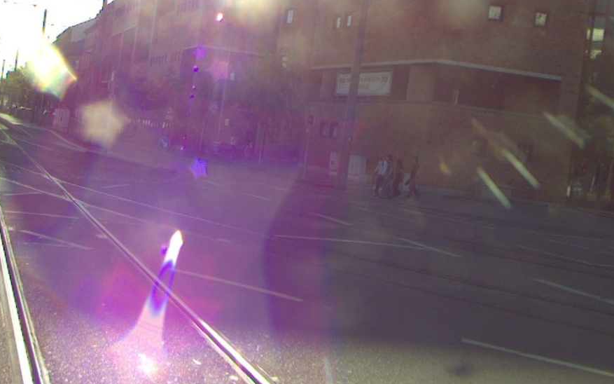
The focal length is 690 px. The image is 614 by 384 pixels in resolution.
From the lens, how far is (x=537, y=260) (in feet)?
44.2

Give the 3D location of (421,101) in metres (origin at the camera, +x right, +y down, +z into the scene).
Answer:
(5.69, -4.55, 36.76)

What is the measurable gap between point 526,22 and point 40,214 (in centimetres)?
3242

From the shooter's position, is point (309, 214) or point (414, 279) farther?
point (309, 214)

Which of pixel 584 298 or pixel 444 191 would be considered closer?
pixel 584 298

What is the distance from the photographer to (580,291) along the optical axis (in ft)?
34.6

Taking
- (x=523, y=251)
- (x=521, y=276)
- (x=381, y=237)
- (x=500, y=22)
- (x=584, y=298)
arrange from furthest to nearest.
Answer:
(x=500, y=22) → (x=523, y=251) → (x=381, y=237) → (x=521, y=276) → (x=584, y=298)

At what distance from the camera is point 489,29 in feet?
120

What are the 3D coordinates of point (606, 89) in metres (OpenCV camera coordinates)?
(14.95, -5.18, 38.26)

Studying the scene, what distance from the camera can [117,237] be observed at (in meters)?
8.55

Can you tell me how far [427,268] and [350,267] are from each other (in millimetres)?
1469

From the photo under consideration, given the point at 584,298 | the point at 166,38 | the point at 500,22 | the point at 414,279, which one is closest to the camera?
the point at 414,279

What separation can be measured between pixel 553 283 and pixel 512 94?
101 feet

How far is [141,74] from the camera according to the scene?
212 ft

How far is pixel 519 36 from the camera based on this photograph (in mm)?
37020

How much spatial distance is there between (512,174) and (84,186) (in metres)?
27.8

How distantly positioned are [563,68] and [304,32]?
697 inches

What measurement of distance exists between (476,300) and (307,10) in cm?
4224

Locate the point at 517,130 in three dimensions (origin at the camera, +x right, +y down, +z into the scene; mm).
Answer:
(10447, -3094, 37450)

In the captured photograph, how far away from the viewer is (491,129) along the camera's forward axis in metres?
37.1

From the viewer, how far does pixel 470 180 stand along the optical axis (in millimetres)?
37087

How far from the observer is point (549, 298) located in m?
9.60

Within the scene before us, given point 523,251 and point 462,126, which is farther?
point 462,126
